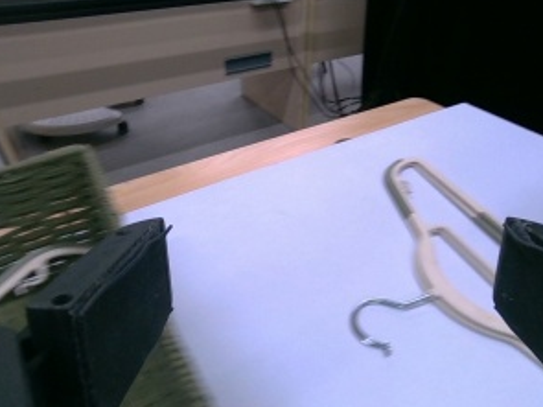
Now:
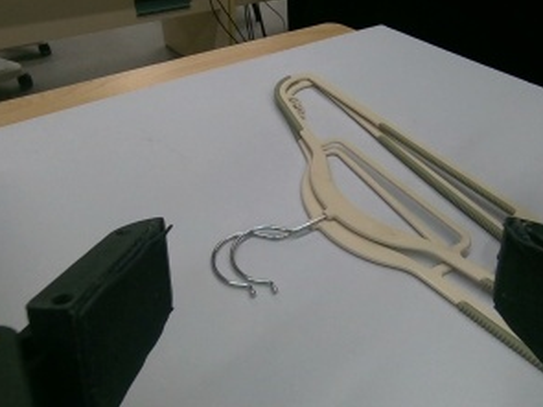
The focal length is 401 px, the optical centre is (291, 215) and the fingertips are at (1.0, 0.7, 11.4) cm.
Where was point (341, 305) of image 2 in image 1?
[455, 369]
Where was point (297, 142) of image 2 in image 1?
[405, 224]
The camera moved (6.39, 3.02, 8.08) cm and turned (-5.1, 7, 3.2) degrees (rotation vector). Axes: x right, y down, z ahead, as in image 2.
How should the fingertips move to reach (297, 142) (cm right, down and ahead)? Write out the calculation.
Same point in image 1: (405, 224)
Lens distortion: small
With the camera's turn undone = (405, 224) rotated by (5.1, -7, -3.2) degrees = (353, 184)
Disparity in x = 353 - 297 = 56 px
Pixels from centre = 353 - 291 = 62 px
Depth = (focal length * move right - pixels from centre * move ahead) / disparity = (401 * 6.39 - 62 * 8.08) / 56 = (2562.39 - 500.96) / 56 = 2061.43 / 56 = 36.8 cm
Right of the camera = (x - centre x) * depth / focal length = (297 - 291) * 36.8 / 401 = 0.6 cm
Down from the camera = (y - centre y) * depth / focal length = (142 - 215) * 36.8 / 401 = -6.7 cm
Offset = (right, down, depth) - fingertips = (0.6, -6.7, 36.8) - (1.0, 0.7, 11.4) = (-0.4, -7.4, 25.4) cm
Would the fingertips close on that exact spot? no
